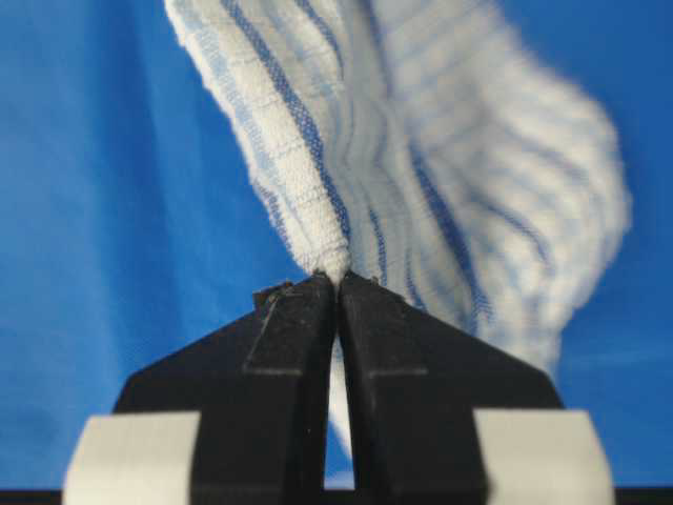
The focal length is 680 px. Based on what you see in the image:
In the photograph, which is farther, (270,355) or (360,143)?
(360,143)

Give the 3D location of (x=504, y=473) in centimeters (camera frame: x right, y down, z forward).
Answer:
(2.0, 2.4, 7.8)

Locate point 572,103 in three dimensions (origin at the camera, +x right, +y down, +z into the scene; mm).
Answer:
(93, -62, 266)

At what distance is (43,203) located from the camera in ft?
0.882

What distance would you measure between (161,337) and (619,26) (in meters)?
0.216

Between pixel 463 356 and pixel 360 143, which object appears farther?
pixel 360 143

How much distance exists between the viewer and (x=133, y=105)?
26.7 cm

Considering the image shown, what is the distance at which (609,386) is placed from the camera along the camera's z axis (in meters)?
0.266

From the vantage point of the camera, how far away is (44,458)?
26.8 cm

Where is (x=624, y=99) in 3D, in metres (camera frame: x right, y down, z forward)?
(0.113, -0.064, 0.266)

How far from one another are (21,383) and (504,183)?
205 mm

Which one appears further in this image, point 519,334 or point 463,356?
point 519,334

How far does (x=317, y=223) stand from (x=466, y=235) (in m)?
0.123

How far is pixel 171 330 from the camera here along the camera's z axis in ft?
0.880

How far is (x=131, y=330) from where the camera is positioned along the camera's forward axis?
0.268 m

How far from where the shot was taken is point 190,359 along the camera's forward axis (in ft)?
0.310

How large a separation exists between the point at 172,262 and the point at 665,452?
0.205 m

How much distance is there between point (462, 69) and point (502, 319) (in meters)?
0.098

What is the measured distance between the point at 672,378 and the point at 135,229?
21.7 cm

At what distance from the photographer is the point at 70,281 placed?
269mm

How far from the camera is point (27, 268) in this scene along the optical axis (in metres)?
0.269
